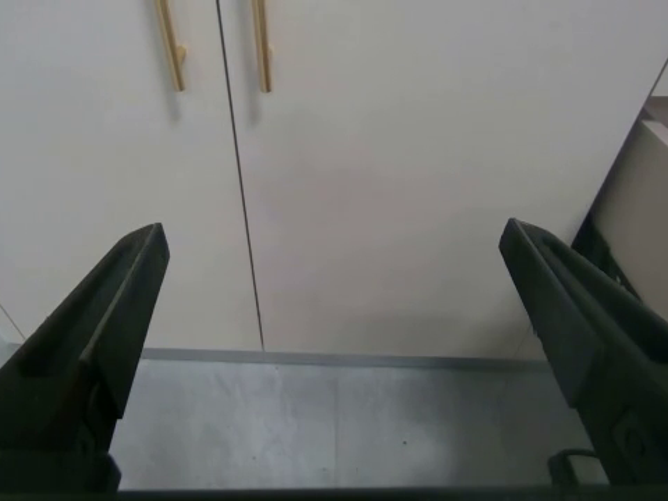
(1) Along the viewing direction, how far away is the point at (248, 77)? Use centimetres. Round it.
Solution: 43 cm.
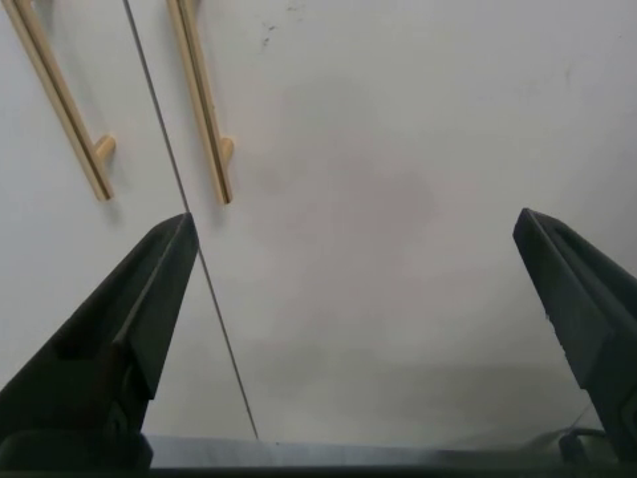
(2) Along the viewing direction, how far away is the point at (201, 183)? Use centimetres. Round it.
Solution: 28 cm.
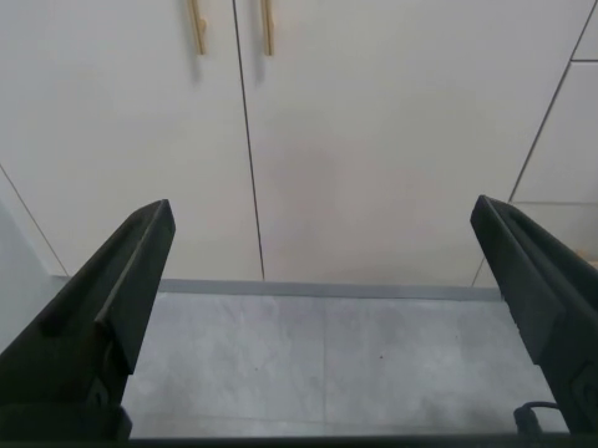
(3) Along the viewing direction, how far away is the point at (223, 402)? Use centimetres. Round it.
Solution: 74 cm.
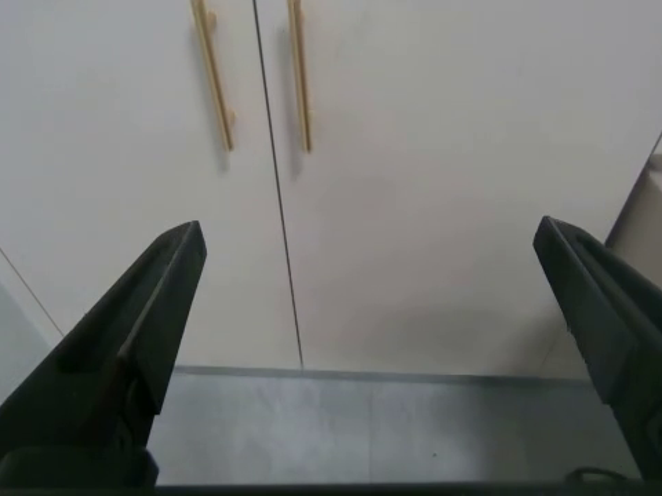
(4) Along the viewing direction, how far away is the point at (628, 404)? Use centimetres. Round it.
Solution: 8 cm.
